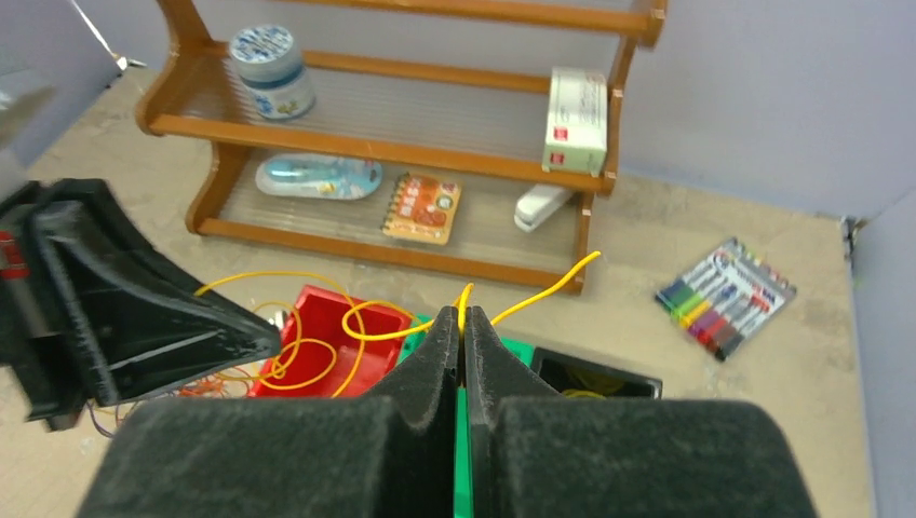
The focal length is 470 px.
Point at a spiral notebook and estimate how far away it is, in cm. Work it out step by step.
Position in the image: (428, 194)
Edge pixels: (391, 201), (454, 217)
Apparent size = sqrt((454 - 391)^2 + (217 - 201)^2) = 65 px
Real size: about 8.3 cm
Depth = focal length * real size / apparent size = 470 * 8.3 / 65 = 60.0 cm
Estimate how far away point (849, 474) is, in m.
0.460
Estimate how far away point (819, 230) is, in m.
0.599
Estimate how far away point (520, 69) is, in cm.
52.9
